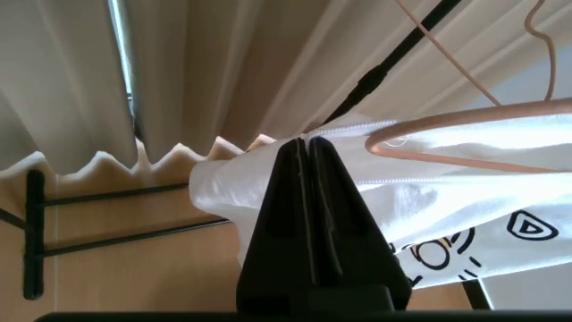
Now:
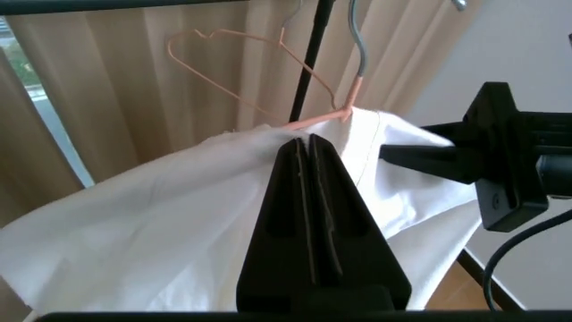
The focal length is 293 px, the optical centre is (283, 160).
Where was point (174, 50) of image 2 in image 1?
out of view
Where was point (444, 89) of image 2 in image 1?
[538, 83]
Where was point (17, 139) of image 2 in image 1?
out of view
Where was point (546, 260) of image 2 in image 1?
[555, 296]
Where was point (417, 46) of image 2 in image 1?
[553, 14]
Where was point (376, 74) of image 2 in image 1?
[485, 33]
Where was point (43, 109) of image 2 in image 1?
out of view
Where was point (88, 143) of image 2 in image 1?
out of view
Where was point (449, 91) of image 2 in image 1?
[543, 87]
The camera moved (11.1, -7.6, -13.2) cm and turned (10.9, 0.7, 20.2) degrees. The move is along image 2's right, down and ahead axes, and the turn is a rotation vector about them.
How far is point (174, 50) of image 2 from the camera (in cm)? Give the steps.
Same point in image 1: out of view, so can't triangulate
Depth ~ 59.3 cm
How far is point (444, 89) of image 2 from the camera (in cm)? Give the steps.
Same point in image 1: (538, 83)
Lens distortion: small
Corrected for the turn = (538, 83) rotated by (-10.9, -0.7, -20.2) degrees = (488, 63)
Disparity in x = 488 - 444 = 44 px
Pixels from centre = 488 - 283 = 205 px
Depth = (focal length * move right - pixels from centre * move ahead) / disparity = (293 * 11.1 - 205 * (-13.2)) / 44 = (3252.3 - (-2706)) / 44 = 5958.3 / 44 = 135.4 cm
